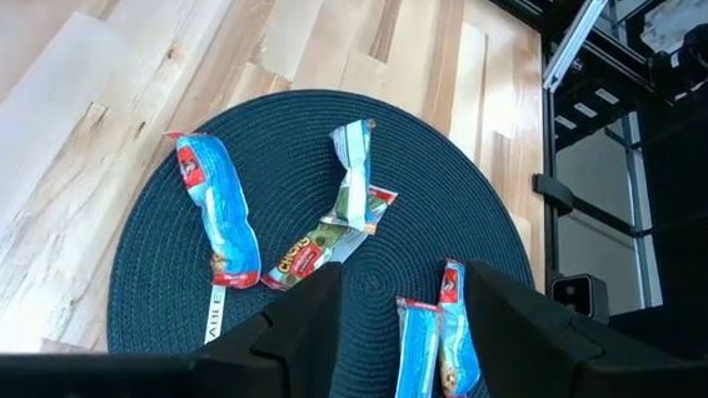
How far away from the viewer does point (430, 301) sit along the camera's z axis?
0.359 m

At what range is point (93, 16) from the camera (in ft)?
1.097

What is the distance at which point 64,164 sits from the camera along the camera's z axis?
286 mm

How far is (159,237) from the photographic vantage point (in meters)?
0.290

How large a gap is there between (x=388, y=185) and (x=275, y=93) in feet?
0.441

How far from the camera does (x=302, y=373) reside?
0.064m

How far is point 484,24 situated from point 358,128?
12.79 inches

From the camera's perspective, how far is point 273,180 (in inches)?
13.45

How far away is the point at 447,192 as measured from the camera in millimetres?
415

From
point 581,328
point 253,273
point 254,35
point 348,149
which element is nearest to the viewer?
point 581,328

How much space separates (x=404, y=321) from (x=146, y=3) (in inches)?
13.72

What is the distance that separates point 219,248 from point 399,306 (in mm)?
154

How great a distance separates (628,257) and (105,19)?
219.3cm

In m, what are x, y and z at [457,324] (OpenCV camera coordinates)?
(0.088, 0.107, 0.338)

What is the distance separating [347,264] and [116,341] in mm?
170

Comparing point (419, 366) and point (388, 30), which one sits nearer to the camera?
point (419, 366)

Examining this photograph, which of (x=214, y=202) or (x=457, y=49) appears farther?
(x=457, y=49)

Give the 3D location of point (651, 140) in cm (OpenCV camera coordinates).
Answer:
(161.8, -31.7, 213.3)

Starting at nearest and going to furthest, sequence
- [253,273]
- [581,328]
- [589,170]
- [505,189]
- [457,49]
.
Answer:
[581,328] < [253,273] < [505,189] < [457,49] < [589,170]

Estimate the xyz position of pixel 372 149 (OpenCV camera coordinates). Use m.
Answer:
(0.018, -0.048, 0.396)

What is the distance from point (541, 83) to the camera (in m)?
0.565

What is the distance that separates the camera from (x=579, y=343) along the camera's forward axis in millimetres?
61
